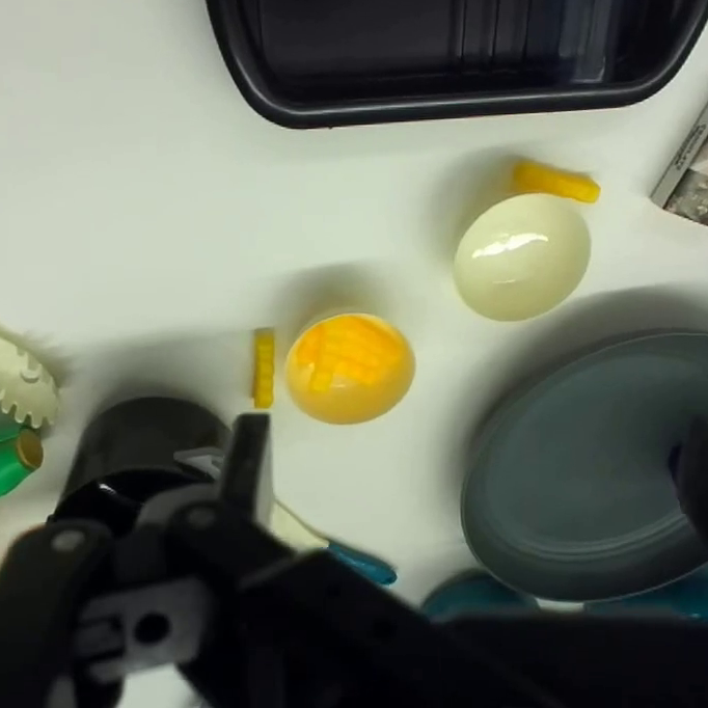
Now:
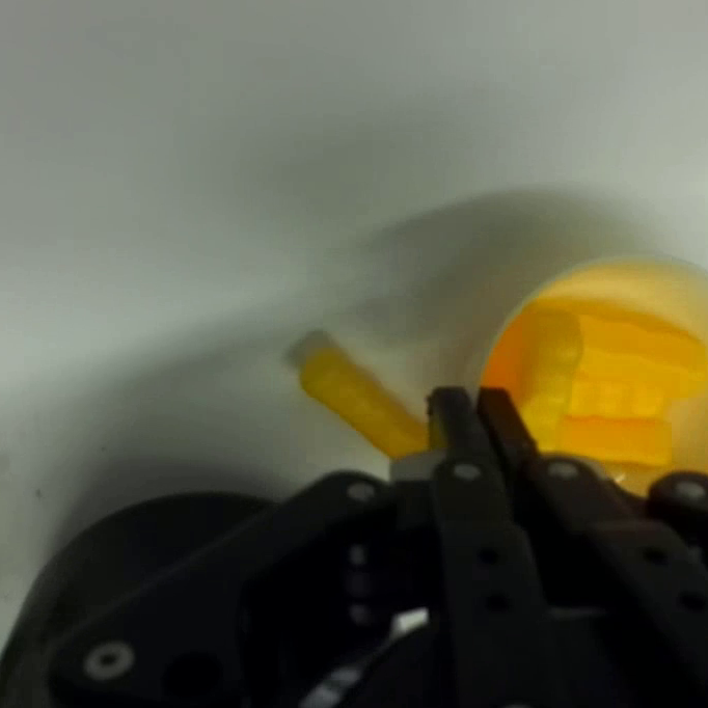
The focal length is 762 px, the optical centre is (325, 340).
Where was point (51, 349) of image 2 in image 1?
[115, 328]
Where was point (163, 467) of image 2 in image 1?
[151, 383]
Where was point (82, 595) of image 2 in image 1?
[116, 429]
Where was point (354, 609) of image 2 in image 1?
on the gripper
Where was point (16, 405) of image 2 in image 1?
[94, 348]
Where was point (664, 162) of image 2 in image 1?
[370, 293]
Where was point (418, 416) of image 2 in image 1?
[264, 376]
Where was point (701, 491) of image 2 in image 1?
on the gripper
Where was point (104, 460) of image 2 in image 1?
[126, 376]
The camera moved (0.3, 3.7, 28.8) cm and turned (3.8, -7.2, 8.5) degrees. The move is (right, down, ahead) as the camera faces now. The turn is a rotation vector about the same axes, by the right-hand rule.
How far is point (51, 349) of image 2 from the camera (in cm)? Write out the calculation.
In image 1: (115, 328)
Lens distortion: small
Without the rotation = (115, 328) rotated by (-3.8, 7.2, -8.5) degrees = (219, 402)
Parallax in x = 219 - 51 = 168 px
Pixels from centre = 219 - 325 = -106 px
Depth = (focal length × move right - pixels from centre × move ahead) / parallax = (762 × 0.3 - (-106) × 28.8) / 168 = (228.6 - (-3052.8)) / 168 = 3281.4 / 168 = 19.5 cm
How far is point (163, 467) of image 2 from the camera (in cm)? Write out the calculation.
In image 1: (151, 383)
Lens distortion: small
Without the rotation = (151, 383) rotated by (-3.8, 7.2, -8.5) degrees = (260, 450)
Parallax in x = 260 - 163 = 97 px
Pixels from centre = 260 - 325 = -65 px
Depth = (focal length × move right - pixels from centre × move ahead) / parallax = (762 × 0.3 - (-65) × 28.8) / 97 = (228.6 - (-1872)) / 97 = 2100.6 / 97 = 21.7 cm
